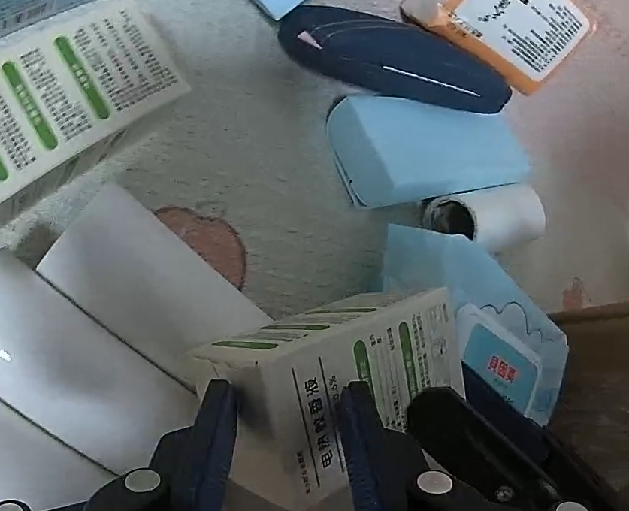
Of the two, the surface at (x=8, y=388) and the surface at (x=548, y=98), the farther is the surface at (x=548, y=98).
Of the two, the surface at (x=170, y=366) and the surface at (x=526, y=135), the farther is the surface at (x=526, y=135).
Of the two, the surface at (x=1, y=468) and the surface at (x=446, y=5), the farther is the surface at (x=446, y=5).
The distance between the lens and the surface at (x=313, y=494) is 5 inches.
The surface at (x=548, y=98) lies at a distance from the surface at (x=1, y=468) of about 17 inches.
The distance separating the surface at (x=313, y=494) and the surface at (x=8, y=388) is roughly 4 inches.
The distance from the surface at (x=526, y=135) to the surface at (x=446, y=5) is 7 inches.
